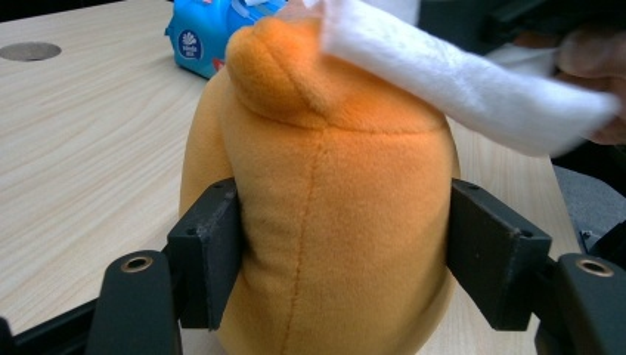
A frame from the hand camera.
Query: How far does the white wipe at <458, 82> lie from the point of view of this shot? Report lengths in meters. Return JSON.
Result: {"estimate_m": 0.087}
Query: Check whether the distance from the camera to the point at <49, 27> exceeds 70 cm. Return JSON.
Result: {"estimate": false}
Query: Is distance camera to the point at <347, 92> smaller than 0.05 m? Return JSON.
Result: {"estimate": false}
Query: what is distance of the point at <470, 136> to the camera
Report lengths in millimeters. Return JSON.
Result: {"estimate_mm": 332}
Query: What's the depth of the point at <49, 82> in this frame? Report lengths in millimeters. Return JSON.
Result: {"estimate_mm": 282}
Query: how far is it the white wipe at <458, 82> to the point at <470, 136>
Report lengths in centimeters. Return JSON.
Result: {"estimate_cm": 27.5}
